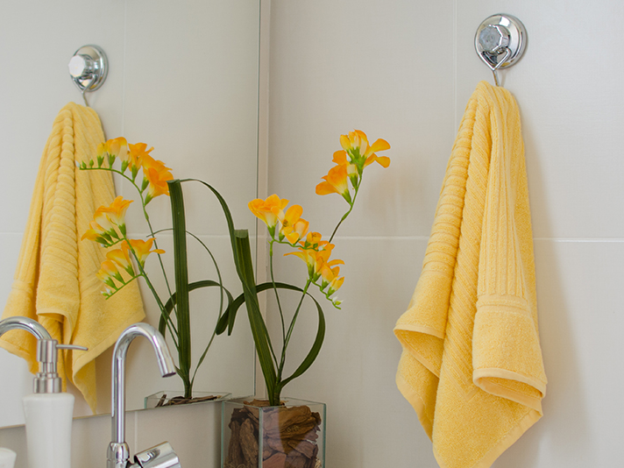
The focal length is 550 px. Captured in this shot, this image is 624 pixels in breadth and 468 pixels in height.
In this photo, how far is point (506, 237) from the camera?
0.76m

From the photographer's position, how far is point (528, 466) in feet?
2.66

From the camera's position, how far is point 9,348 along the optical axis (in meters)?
0.83

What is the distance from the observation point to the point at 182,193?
1.05m

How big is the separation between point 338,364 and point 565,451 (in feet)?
1.41

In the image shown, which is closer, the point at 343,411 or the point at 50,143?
the point at 50,143

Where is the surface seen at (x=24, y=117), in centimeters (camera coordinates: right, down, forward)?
(-44, -18, 86)

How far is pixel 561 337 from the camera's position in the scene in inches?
30.9

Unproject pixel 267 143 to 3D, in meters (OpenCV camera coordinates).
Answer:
(-0.10, -0.20, 1.25)

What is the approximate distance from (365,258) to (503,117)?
1.20ft

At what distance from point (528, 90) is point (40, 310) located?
0.82 metres

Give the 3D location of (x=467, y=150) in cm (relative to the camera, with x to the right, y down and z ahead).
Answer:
(23, -12, 83)

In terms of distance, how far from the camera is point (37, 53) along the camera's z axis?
0.87 m

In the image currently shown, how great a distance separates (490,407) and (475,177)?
32cm

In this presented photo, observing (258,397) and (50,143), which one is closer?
(50,143)

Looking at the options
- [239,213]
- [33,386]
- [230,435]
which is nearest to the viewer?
[33,386]

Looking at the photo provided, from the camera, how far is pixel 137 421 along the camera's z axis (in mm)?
966

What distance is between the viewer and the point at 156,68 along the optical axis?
3.41 feet

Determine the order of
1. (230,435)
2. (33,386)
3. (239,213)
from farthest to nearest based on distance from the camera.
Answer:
(239,213) → (230,435) → (33,386)

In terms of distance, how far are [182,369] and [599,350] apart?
696 millimetres

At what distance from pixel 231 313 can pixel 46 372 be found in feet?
1.08

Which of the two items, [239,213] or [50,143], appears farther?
[239,213]

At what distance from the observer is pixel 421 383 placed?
82cm
